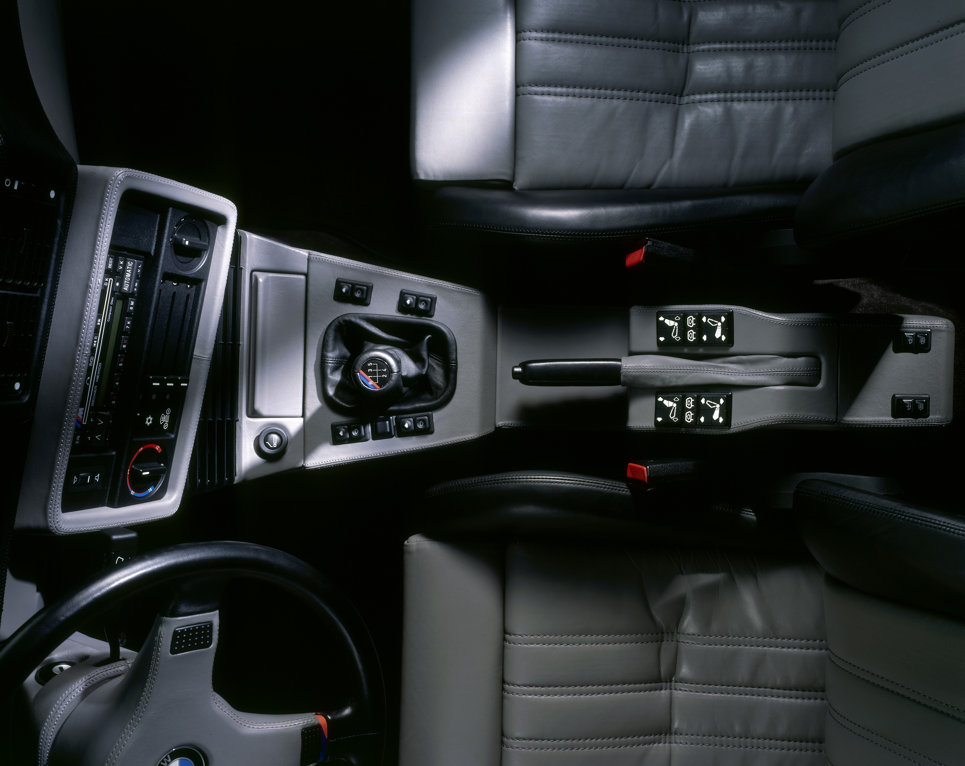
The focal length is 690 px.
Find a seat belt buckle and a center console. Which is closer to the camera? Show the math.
Seat belt buckle: at (666, 470), depth: about 77.2 cm
Center console: at (388, 363), depth: about 85.2 cm
Depths: 77.2 < 85.2
Closer: seat belt buckle
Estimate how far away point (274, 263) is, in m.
0.819
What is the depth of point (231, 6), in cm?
106.5
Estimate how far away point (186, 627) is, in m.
0.628
